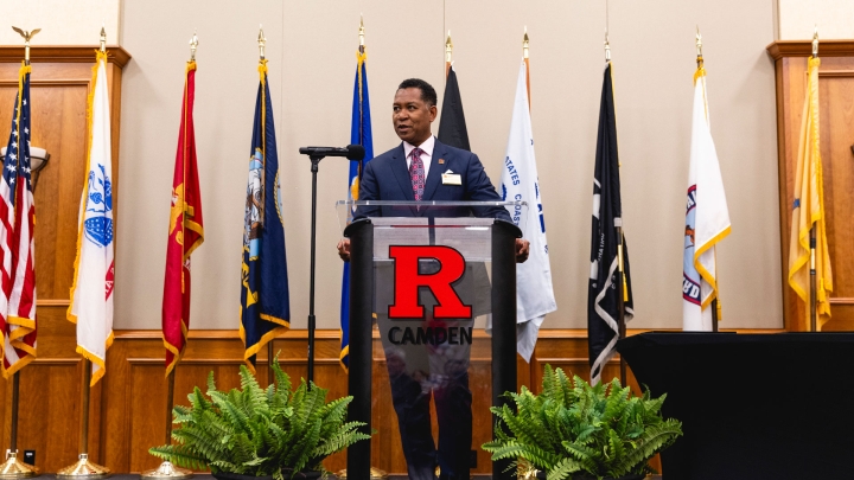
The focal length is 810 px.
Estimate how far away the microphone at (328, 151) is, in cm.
333.6
